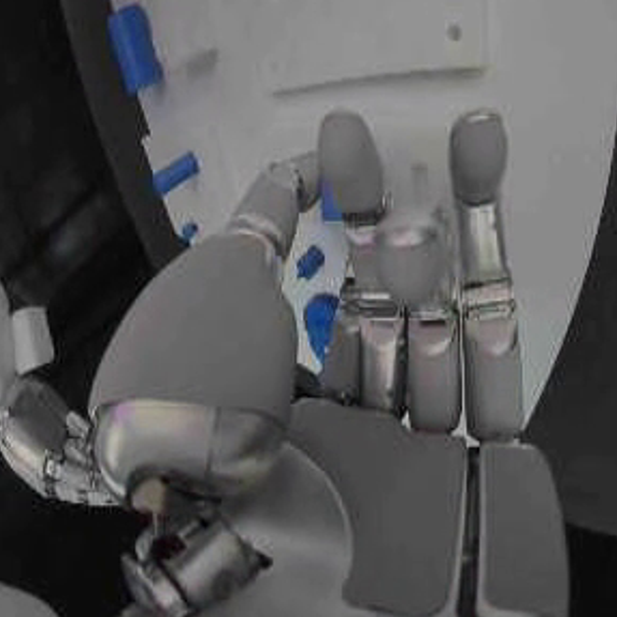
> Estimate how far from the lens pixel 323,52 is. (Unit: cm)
10.5cm
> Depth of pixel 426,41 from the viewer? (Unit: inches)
3.1in
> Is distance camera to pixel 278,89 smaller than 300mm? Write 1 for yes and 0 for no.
1
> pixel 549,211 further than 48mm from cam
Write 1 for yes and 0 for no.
1
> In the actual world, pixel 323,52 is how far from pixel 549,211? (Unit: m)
0.109m
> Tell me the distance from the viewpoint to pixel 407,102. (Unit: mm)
102mm
